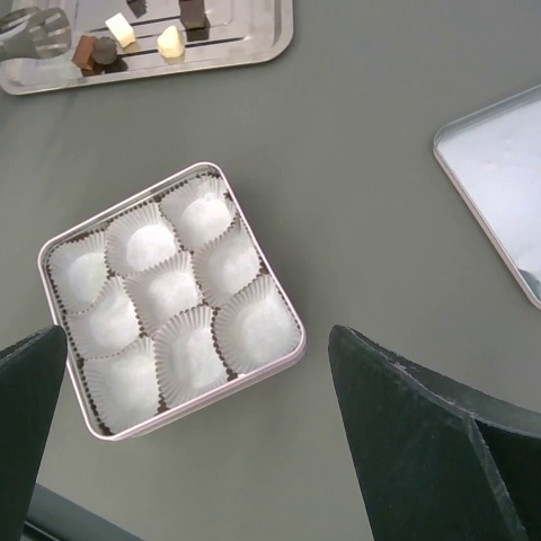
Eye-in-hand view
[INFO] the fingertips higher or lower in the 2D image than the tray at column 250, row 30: lower
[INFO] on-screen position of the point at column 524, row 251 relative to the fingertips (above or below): above
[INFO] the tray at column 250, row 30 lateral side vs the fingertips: right
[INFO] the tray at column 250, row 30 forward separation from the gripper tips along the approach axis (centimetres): 43.0
